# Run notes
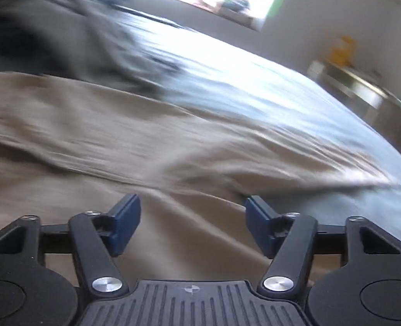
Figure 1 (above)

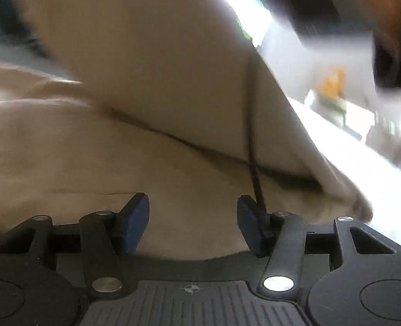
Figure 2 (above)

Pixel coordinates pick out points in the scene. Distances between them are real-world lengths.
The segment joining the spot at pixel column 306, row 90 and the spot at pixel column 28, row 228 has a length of 102in.
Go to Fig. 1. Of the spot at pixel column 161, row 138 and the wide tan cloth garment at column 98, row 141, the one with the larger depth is the spot at pixel column 161, row 138.
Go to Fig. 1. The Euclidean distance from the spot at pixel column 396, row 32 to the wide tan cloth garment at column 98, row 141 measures 106in.
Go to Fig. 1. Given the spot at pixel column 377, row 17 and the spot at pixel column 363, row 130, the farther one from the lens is the spot at pixel column 377, row 17.
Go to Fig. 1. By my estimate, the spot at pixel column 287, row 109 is 29in from the camera.
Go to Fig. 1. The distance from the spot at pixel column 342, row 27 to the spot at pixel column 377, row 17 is 16in.
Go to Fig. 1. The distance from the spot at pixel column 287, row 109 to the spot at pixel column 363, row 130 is 17in.
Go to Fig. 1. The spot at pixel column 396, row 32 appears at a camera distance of 76in.
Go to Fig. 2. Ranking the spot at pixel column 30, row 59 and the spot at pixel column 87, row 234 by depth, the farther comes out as the spot at pixel column 30, row 59.
